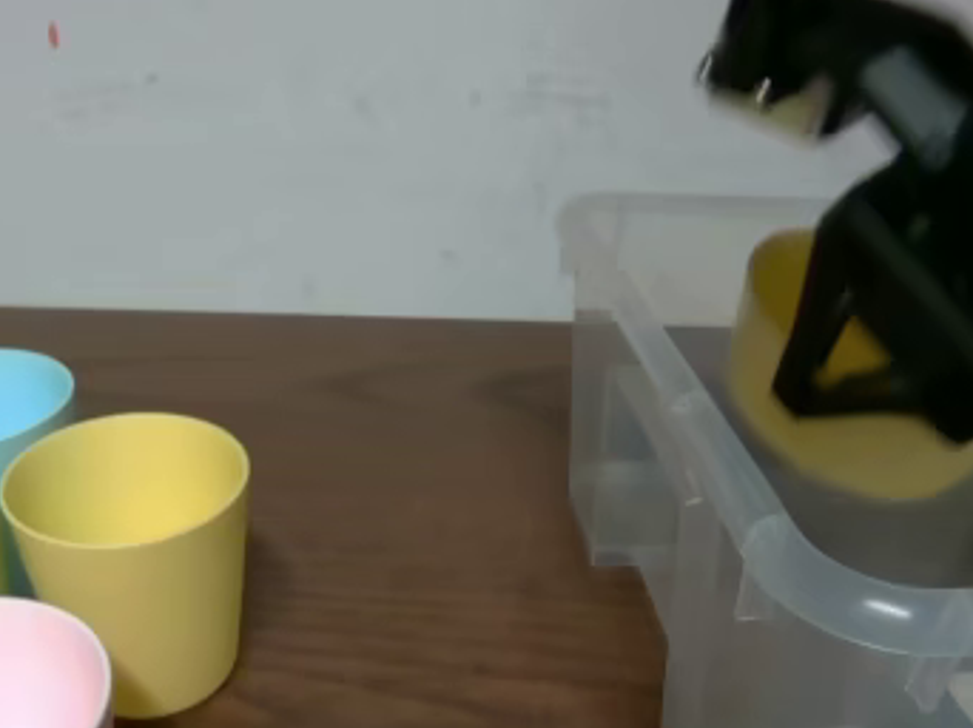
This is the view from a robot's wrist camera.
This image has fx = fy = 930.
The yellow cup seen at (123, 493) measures 66 mm across.
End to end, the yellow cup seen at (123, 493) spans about 102 mm.
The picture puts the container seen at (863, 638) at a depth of 172 mm.
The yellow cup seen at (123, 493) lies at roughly 332 mm from the camera.
